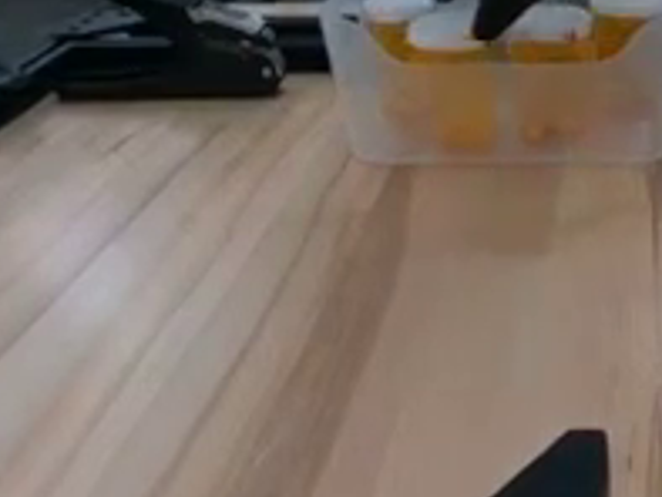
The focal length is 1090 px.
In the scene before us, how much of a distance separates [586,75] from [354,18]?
0.410 ft

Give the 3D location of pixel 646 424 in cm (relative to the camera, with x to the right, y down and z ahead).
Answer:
(11.0, 6.2, 36.7)

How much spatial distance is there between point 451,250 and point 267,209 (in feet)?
0.354

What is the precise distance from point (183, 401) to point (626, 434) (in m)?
0.163

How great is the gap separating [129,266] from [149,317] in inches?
2.08

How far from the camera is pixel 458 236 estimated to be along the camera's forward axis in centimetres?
51.8

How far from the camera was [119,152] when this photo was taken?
66.8cm

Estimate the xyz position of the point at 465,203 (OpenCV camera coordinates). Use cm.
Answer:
(6.9, -2.3, 55.4)

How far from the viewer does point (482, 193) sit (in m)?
0.565

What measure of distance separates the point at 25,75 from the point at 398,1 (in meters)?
0.273

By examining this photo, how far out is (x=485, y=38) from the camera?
0.548m

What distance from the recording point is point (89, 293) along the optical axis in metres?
0.511

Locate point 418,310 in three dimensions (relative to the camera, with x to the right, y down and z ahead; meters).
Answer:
(0.038, 0.026, 0.462)

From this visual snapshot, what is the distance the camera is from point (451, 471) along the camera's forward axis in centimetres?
36.0

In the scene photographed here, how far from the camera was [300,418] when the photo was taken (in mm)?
402

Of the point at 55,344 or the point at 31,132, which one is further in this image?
the point at 31,132

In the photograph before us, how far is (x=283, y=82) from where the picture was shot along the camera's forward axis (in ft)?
2.507

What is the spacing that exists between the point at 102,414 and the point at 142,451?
0.107 ft

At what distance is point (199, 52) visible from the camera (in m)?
0.740
